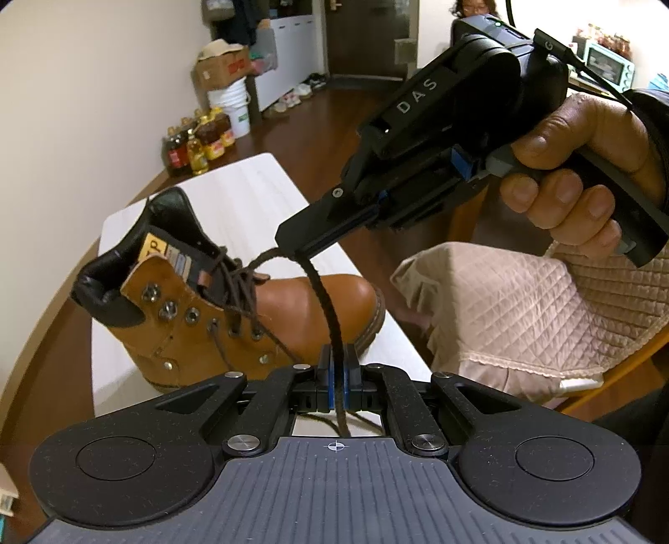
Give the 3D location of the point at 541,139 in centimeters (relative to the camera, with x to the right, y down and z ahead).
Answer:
(8.8, -5.9, 10.4)

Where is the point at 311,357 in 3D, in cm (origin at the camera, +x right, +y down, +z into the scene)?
(-2.4, 7.5, 28.7)

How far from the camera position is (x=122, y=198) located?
1.623 metres

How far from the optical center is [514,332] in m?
0.597

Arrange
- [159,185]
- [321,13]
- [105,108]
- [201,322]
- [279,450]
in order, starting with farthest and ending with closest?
[321,13] → [159,185] → [105,108] → [201,322] → [279,450]

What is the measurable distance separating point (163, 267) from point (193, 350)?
0.267 feet

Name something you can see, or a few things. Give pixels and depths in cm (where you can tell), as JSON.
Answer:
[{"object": "tan leather boot", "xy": [292, 318], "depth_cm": 29.4}, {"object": "cardboard box", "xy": [225, 66], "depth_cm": 184.7}, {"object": "person", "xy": [473, 8]}, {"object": "pink quilted cloth", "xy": [522, 318], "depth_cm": 62.2}, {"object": "white table", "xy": [234, 201], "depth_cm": 51.6}]

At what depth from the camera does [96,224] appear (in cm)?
145.5

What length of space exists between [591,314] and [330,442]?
852 mm

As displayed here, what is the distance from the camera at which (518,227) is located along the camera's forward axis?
57.51 inches

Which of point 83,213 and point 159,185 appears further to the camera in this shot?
point 159,185

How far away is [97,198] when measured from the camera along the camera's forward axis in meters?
1.416

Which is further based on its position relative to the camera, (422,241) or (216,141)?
(216,141)

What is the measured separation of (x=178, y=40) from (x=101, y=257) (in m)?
2.384

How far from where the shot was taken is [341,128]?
90.04 inches

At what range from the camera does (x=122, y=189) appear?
1.607 meters

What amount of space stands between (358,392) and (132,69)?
223.4 cm

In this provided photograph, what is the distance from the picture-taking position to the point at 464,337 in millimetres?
599
